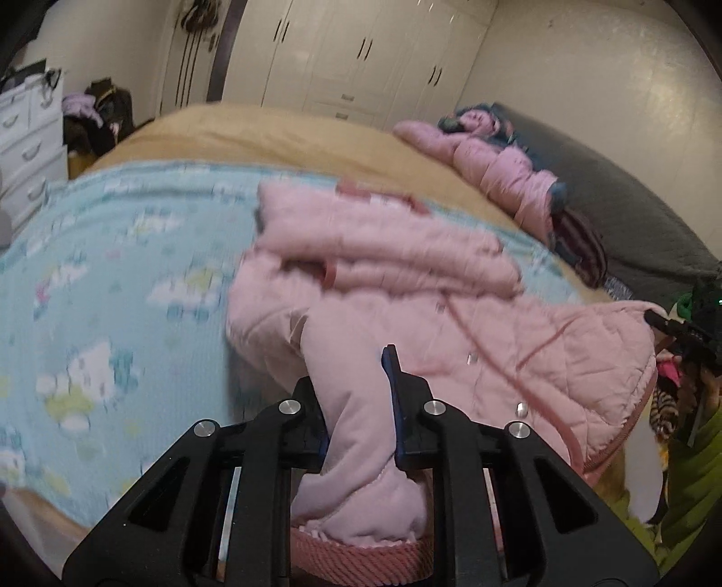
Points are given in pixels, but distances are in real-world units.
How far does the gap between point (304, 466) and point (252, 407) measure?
0.179 meters

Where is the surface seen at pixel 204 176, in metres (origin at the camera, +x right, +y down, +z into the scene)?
(-0.340, -0.242, 0.501)

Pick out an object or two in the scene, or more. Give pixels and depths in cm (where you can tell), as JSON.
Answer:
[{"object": "blue blanket", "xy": [113, 271]}, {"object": "pink jacket", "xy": [406, 271], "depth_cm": 37.2}]

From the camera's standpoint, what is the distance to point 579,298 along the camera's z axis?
26.84 inches

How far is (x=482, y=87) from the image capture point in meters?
2.099

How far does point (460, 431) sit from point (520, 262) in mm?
759

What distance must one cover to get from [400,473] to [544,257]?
0.901 m

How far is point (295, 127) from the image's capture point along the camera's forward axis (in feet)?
3.558

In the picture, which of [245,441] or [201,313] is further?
[201,313]

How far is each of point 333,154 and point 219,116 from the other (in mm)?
661

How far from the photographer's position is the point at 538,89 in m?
1.506

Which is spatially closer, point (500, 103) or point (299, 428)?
point (299, 428)

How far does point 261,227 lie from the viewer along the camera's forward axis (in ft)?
1.410

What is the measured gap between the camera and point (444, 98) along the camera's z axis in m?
2.402

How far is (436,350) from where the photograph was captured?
11.81 inches

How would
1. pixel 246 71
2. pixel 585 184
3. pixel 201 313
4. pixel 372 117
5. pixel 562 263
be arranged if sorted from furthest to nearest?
pixel 372 117, pixel 246 71, pixel 585 184, pixel 562 263, pixel 201 313

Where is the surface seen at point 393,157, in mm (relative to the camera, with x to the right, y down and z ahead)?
(147, -575, 1129)

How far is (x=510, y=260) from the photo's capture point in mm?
462
